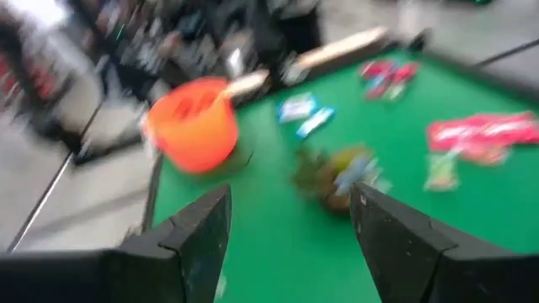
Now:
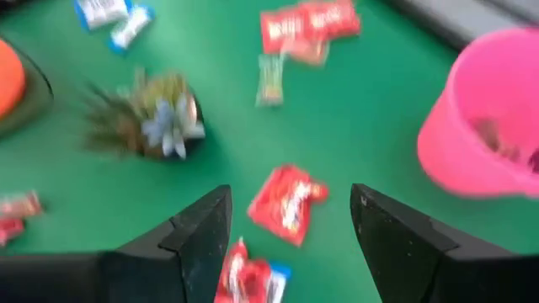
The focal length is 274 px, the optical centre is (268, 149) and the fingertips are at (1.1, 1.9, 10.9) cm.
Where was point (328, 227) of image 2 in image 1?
out of view
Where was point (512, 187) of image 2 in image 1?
out of view
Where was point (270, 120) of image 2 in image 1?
[439, 205]
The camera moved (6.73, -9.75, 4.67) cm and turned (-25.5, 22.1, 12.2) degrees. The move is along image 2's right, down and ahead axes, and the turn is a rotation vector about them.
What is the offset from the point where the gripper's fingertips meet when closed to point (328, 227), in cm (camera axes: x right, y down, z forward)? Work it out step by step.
In image 1: out of view, so can't triangulate
Depth by eye ≈ 31.2 cm
Right of the camera = (x - centre x) × depth / focal length = (328 - 268) × 31.2 / 274 = 6.8 cm
Down from the camera = (y - centre y) × depth / focal length = (227 - 149) × 31.2 / 274 = 8.9 cm
From the fingertips = (right, down, depth) - fingertips = (6.8, 8.9, 31.2) - (1.1, 1.9, 10.9) = (5.7, 7.0, 20.3) cm
If I closed now, would that point be between the fingertips? no
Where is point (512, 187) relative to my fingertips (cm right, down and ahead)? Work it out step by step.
In image 1: out of view, so can't triangulate
Depth by eye ≈ 23.2 cm
Right of the camera ≈ 21.0 cm
Down from the camera ≈ 3.2 cm
From the fingertips = (right, down, depth) - fingertips = (21.0, 3.2, 23.2) - (1.1, 1.9, 10.9) = (19.9, 1.3, 12.3) cm
If I closed now, would that point be between the fingertips? no
